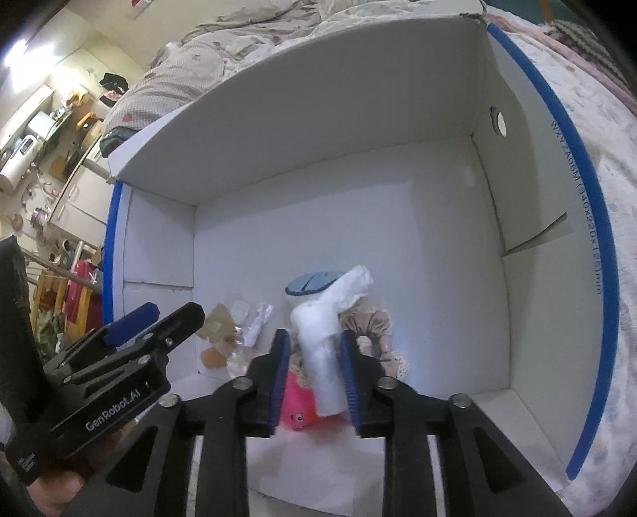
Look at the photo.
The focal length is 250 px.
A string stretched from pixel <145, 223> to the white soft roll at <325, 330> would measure twenty-three centimetres.
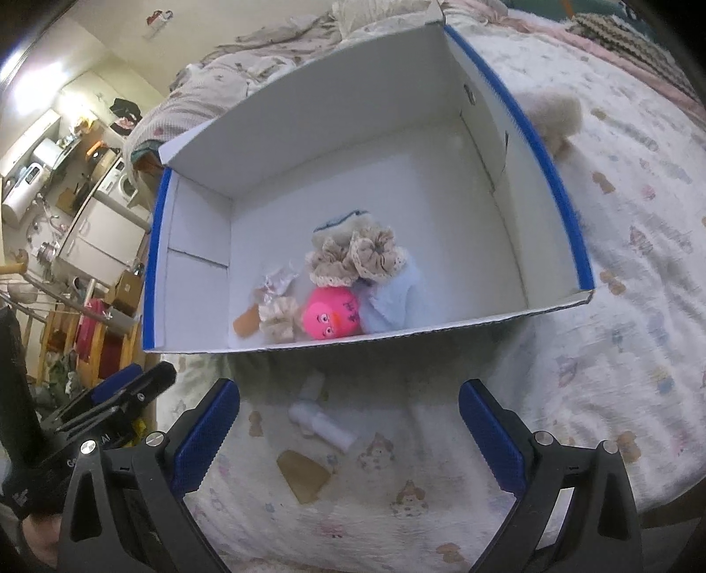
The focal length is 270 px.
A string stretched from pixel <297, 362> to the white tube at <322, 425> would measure eight centimetres.
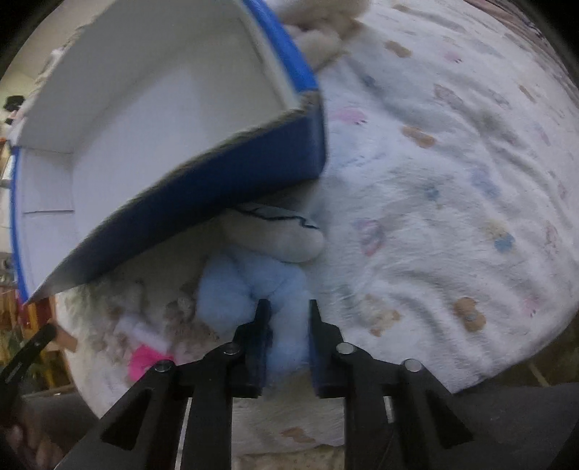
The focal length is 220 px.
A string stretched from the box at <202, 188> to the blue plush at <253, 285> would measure six centimetres.
